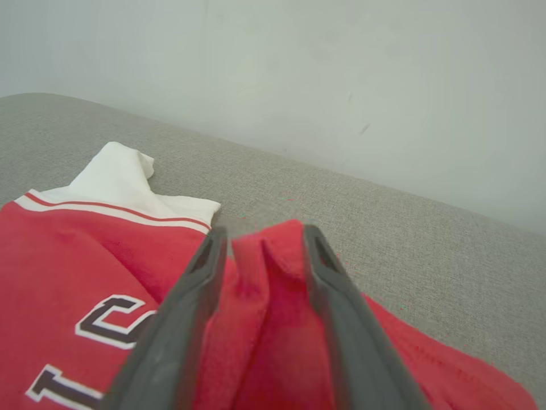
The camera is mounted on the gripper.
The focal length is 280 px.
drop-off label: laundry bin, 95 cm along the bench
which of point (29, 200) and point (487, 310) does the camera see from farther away Point (29, 200)
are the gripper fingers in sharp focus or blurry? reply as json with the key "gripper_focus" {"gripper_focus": "blurry"}
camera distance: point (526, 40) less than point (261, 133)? Yes
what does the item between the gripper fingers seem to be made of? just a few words some kind of soft fabric
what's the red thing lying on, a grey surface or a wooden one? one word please grey
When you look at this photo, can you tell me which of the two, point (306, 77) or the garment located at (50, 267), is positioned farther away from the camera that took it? Point (306, 77)
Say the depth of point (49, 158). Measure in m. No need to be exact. ~0.30 metres
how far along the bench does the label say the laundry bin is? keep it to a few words 95 cm
